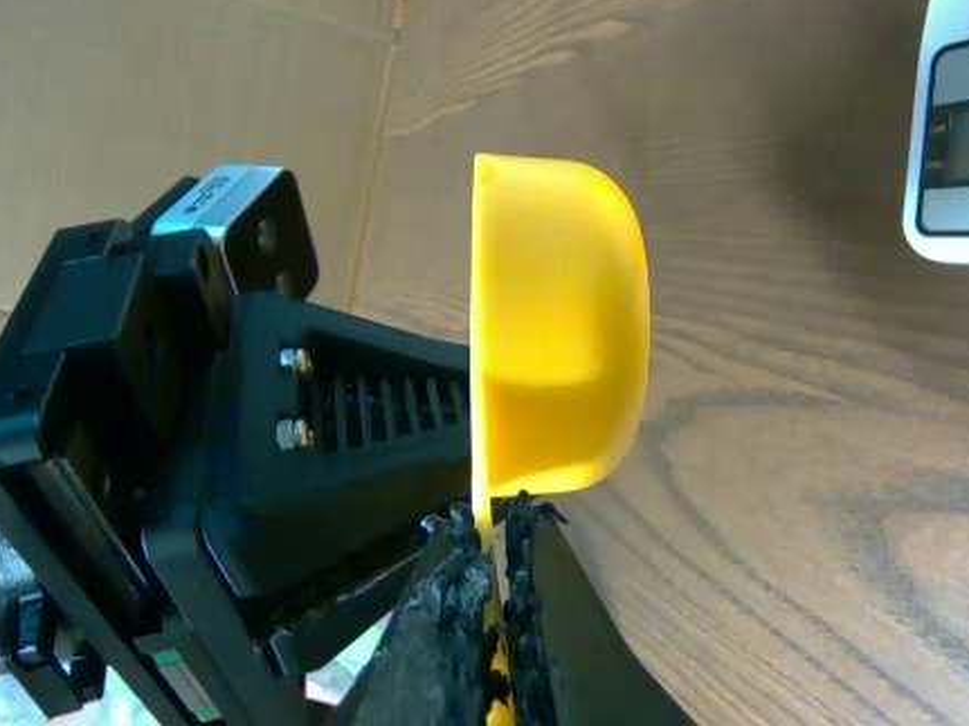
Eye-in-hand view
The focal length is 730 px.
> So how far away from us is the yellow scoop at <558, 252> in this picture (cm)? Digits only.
11.0
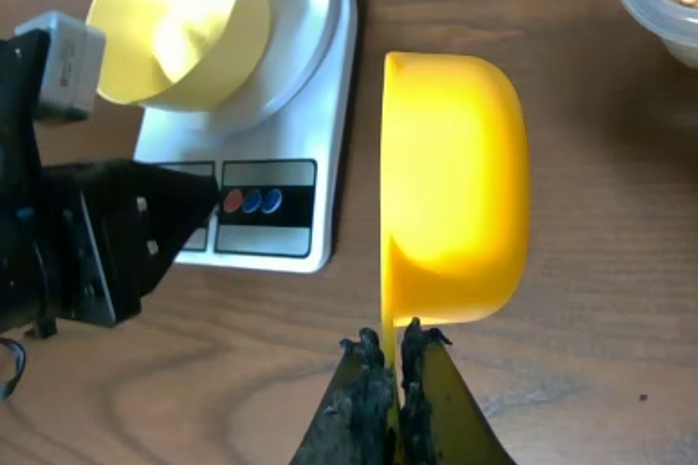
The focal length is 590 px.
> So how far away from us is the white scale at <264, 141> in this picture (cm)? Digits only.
34.7
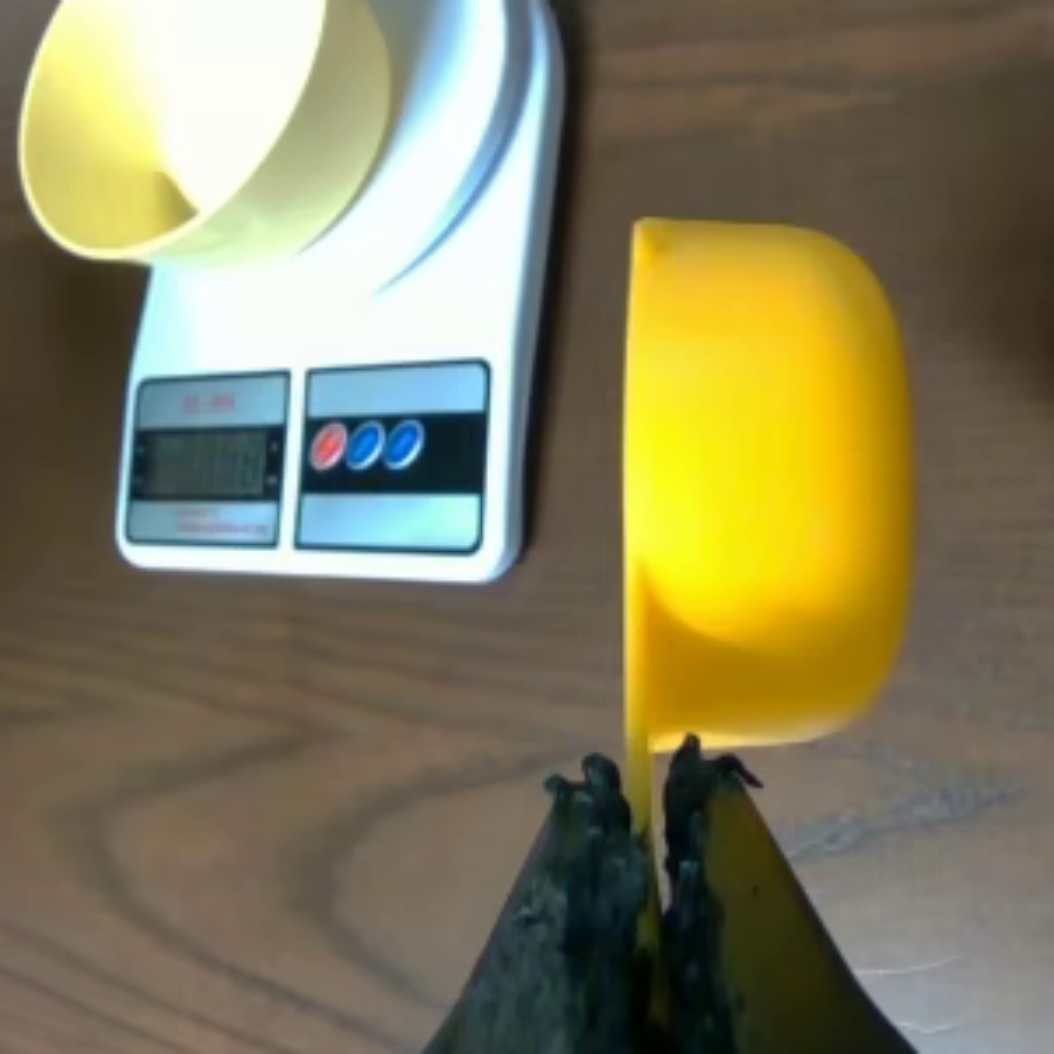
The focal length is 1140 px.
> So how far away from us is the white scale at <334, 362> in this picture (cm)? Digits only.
34.7
